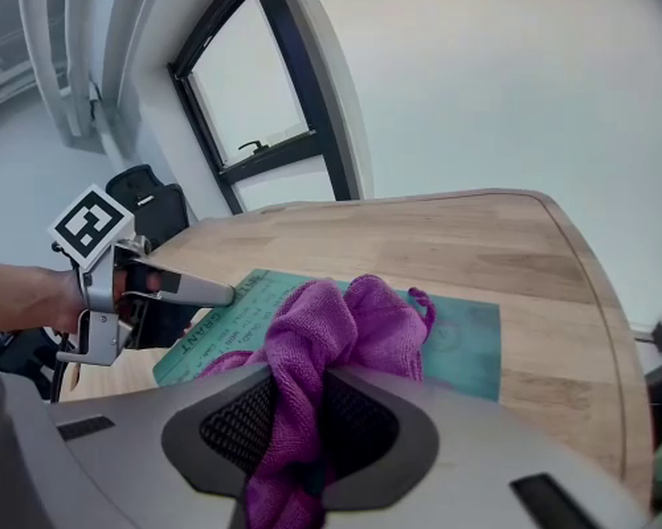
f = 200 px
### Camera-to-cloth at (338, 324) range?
10.4 centimetres

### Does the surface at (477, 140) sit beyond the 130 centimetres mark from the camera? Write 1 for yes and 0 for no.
0

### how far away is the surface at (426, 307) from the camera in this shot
14.0 centimetres

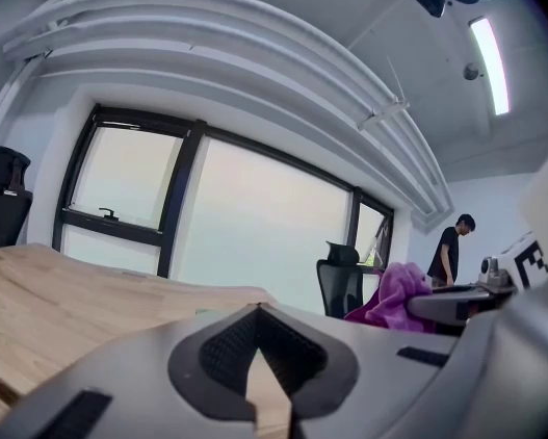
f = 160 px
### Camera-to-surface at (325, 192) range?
145.4 centimetres

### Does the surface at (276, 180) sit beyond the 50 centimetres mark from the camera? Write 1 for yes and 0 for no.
1

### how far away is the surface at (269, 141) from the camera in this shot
109.1 centimetres

